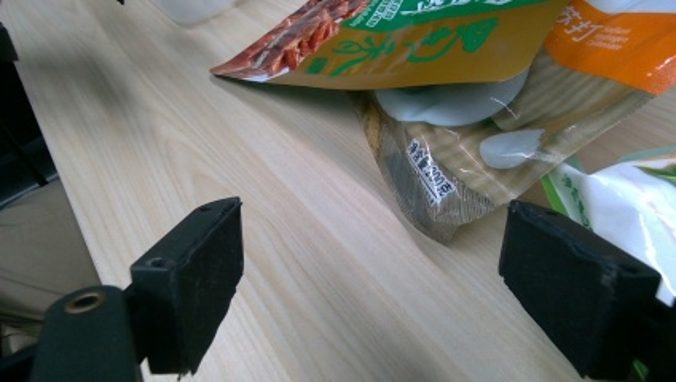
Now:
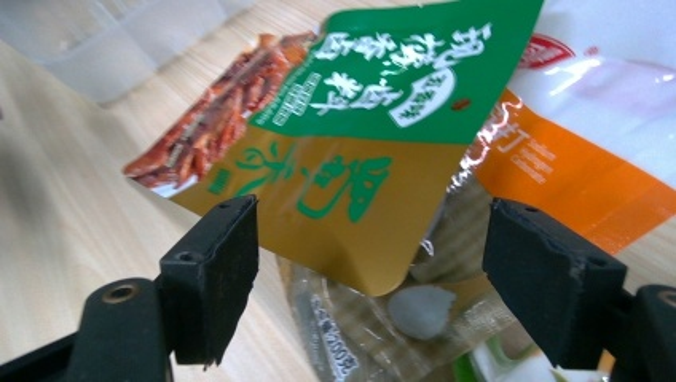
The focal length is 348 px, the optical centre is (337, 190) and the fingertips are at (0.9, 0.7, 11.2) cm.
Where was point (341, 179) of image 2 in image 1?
[450, 37]
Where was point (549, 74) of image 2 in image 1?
out of view
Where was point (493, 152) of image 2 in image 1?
[568, 42]
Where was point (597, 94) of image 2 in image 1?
out of view
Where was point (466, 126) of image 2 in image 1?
out of view
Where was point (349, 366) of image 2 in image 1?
[446, 190]
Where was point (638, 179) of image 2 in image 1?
out of view
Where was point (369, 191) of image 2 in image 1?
[478, 37]
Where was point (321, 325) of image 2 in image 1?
[417, 164]
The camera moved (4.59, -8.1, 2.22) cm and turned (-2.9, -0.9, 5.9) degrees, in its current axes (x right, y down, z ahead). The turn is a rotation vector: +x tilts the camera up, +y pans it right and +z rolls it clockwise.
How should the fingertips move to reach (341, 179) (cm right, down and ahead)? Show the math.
In image 1: (450, 37)
Lens distortion: small
Without the rotation = (450, 37) rotated by (2.9, 0.9, -5.9) degrees = (441, 3)
Shift in y = 3 - 179 = -176 px
Pixels from centre = 3 - 190 = -187 px
Depth = (focal length * move down - pixels from centre * move ahead) / shift = (348 * (-8.1) - (-187) * 2.22) / (-176) = (-2818.8 - (-415.14)) / (-176) = -2403.66 / (-176) = 13.7 cm
Right of the camera = (x - centre x) * depth / focal length = (341 - 337) * 13.7 / 348 = 0.2 cm
Down from the camera = (y - centre y) * depth / focal length = (179 - 190) * 13.7 / 348 = -0.4 cm
Offset = (right, down, depth) - fingertips = (0.2, -0.4, 13.7) - (0.9, 0.7, 11.2) = (-0.7, -1.1, 2.5) cm
Between the fingers? no
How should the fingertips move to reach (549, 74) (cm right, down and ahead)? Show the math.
In image 1: out of view, so can't triangulate
Estimated depth ≈ 15.2 cm
Right of the camera = (x - centre x) * depth / focal length = (549 - 337) * 15.2 / 348 = 9.3 cm
Down from the camera = (y - centre y) * depth / focal length = (74 - 190) * 15.2 / 348 = -5.1 cm
Offset = (right, down, depth) - fingertips = (9.3, -5.1, 15.2) - (0.9, 0.7, 11.2) = (8.4, -5.8, 4.0) cm
Between the fingers? no
